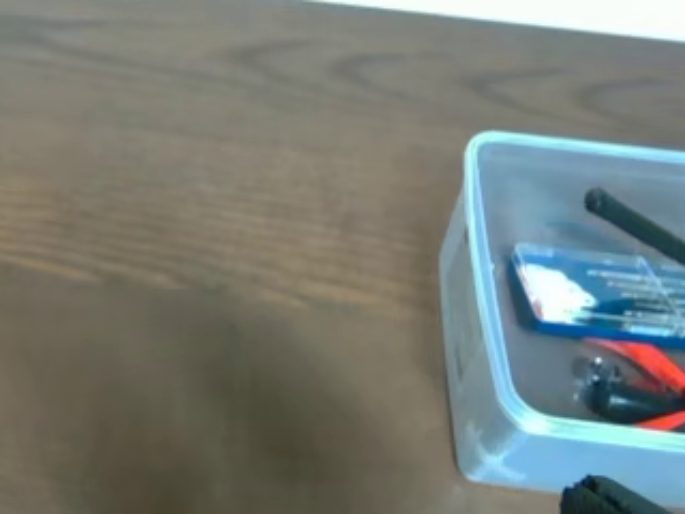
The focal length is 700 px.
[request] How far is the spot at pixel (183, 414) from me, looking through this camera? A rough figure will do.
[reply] 38 cm.
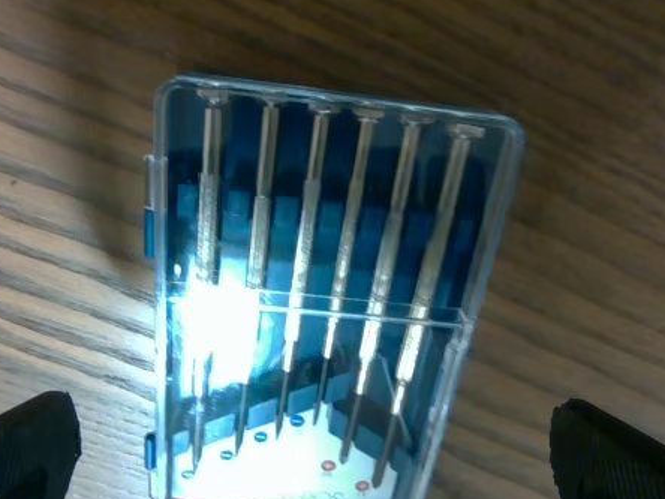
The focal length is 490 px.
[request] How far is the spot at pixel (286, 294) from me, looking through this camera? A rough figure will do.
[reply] 11 cm.
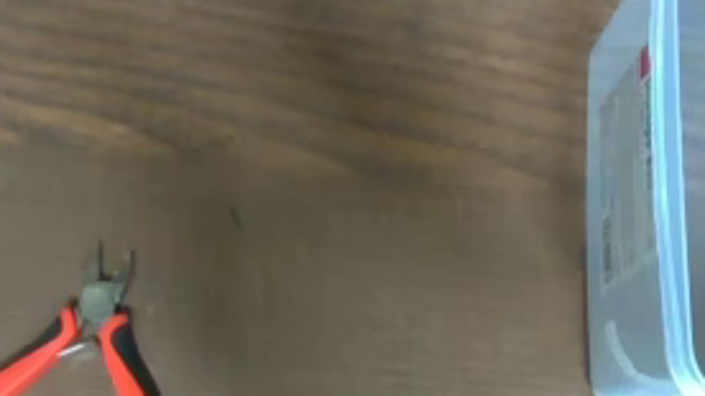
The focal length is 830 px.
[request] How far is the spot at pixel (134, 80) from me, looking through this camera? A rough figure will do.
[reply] 35 cm.
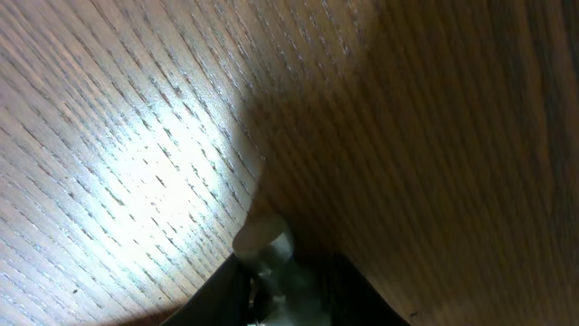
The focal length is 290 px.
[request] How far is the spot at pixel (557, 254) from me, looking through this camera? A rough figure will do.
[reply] 10 cm.
